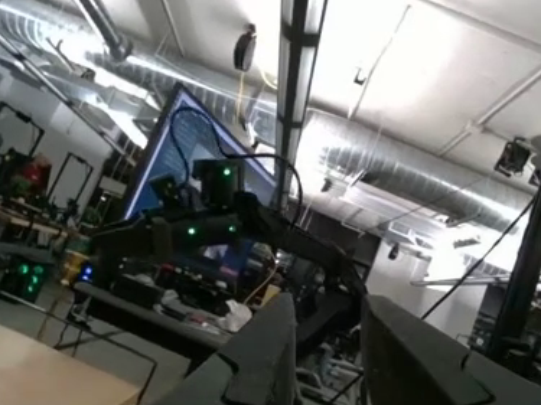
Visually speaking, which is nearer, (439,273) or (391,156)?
(391,156)

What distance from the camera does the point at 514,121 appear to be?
329.4 cm

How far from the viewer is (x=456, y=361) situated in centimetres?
6.9

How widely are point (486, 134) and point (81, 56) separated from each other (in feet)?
11.656

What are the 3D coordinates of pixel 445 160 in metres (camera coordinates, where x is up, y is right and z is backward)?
(0.370, 1.553, -4.138)

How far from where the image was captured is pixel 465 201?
4.124 m

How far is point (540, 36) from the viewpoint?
2533 millimetres

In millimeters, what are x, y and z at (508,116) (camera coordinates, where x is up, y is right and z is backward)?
(608, 1677, -3273)

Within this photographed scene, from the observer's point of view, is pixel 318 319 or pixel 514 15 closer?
pixel 318 319

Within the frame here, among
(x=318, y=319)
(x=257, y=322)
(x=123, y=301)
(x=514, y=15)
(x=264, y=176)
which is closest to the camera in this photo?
(x=257, y=322)

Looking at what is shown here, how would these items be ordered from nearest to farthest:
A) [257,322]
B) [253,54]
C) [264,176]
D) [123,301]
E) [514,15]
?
[257,322]
[123,301]
[264,176]
[514,15]
[253,54]

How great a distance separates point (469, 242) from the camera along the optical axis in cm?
450.9

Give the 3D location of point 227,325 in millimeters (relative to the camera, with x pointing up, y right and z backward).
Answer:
(-349, -122, -1315)

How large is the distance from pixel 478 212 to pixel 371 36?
78.89 inches

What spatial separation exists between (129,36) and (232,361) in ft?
15.382

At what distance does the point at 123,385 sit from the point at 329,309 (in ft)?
1.437

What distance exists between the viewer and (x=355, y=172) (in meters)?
4.479

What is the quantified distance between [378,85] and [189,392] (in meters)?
3.715

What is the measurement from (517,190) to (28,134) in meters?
4.719

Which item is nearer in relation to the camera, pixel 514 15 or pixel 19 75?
pixel 514 15

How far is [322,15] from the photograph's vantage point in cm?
218.1

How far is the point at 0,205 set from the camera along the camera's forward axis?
14.371 feet

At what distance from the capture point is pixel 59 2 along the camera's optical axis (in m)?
4.207
